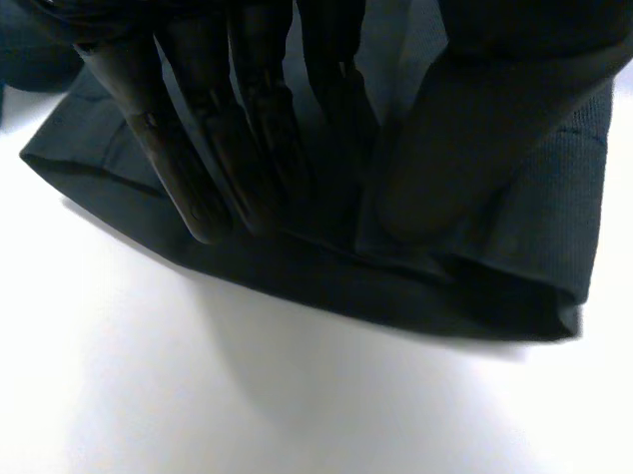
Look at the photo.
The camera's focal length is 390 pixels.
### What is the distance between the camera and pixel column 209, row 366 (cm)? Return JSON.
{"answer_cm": 17.9}

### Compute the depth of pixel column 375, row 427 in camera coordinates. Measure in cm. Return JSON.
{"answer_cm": 16.1}

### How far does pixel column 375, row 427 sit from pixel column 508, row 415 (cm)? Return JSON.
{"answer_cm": 5.4}

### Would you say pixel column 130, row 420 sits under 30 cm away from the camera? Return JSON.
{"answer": true}

